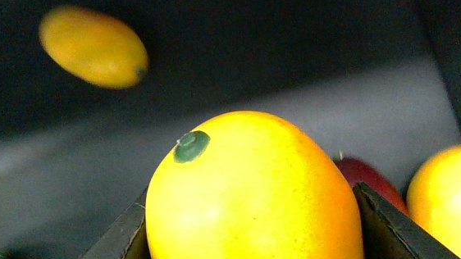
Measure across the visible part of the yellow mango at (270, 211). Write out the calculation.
True size ≈ 5.3 cm
Opposite edges: (145, 211), (358, 211)
Size in the image = 358 - 145 = 213 px
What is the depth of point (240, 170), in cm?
7.3
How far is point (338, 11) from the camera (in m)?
0.283
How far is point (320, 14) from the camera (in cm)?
28.6
